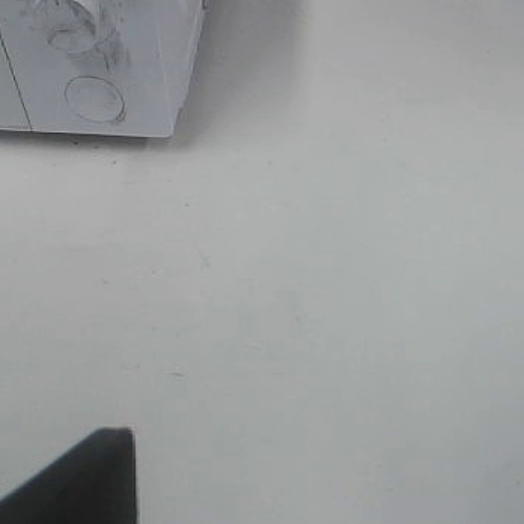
Does the round button seen at (x=94, y=97) lie left or right of the jaws?
A: right
B: left
=> B
How far is the round button seen at (x=94, y=97) in front of your fingers, counting only the gripper's forward direction?
A: 0.73m
B: 1.37m
C: 0.39m
D: 0.21m
=> C
